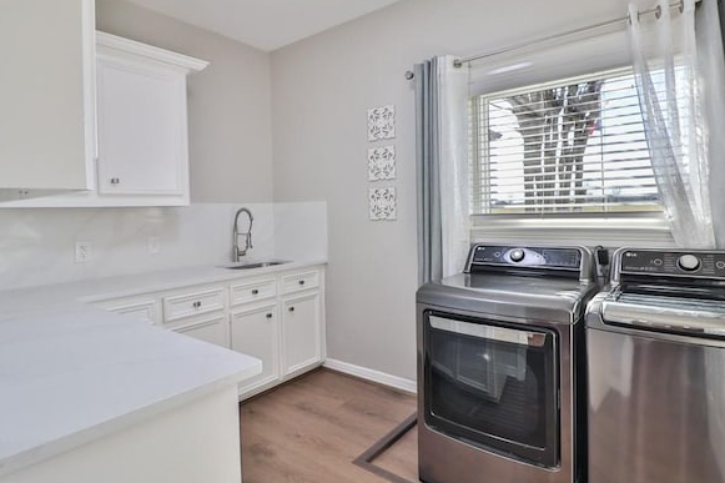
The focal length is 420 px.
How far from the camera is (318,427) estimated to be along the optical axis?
2496 millimetres

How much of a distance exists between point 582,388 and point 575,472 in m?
0.30

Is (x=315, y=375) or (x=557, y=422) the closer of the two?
(x=557, y=422)

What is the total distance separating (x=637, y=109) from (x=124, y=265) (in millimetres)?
3072

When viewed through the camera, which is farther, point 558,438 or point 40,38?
point 558,438

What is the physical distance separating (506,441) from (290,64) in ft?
10.3

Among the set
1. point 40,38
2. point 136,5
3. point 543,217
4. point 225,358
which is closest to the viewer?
point 40,38

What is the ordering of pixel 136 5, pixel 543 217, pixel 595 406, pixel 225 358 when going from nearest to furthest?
pixel 225 358, pixel 595 406, pixel 543 217, pixel 136 5

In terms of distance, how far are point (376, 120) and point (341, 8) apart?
80cm

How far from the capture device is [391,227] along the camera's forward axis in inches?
116

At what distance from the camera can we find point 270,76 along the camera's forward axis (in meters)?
3.65

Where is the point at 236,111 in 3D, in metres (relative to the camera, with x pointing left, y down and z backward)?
(1.01, -1.05, -3.41)

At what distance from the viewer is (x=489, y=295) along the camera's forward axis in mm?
1714

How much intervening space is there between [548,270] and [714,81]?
1.02 metres

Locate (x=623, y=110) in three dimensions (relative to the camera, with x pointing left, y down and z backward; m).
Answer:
(-1.29, -0.65, -2.04)

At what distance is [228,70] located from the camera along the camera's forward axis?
3342mm

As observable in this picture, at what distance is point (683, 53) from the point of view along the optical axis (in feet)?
5.67

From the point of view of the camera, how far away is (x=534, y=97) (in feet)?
7.72

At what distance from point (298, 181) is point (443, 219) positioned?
149 centimetres

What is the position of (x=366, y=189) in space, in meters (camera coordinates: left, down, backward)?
(-0.03, -0.38, -3.07)

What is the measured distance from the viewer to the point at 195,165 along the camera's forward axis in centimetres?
316

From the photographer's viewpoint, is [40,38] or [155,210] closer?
[40,38]

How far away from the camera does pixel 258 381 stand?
2.90 meters
